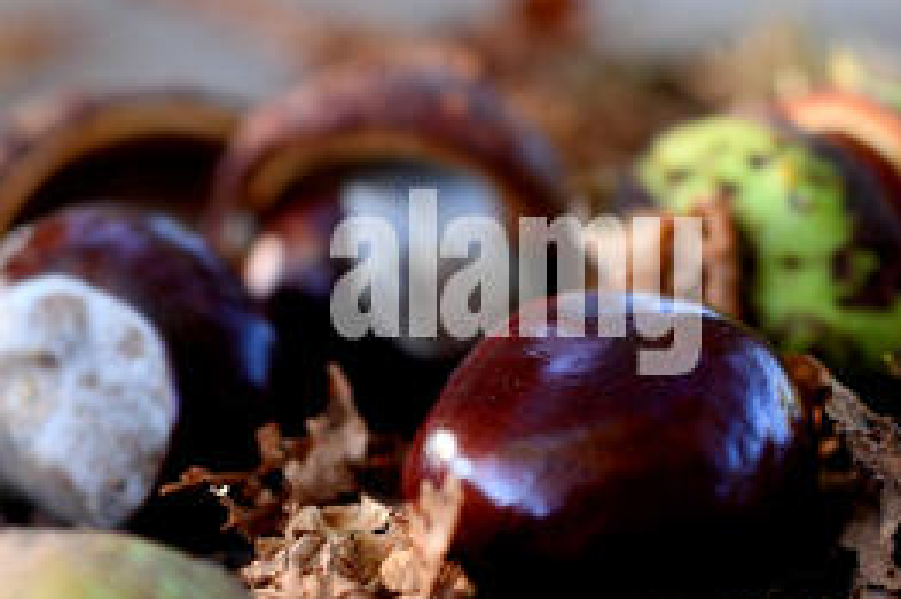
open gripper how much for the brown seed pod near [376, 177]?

Around 4.5 cm, I'd say.

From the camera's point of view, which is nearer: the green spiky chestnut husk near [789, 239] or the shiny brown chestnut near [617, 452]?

Closer: the shiny brown chestnut

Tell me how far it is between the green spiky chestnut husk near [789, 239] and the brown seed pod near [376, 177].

Around 5.6 cm.

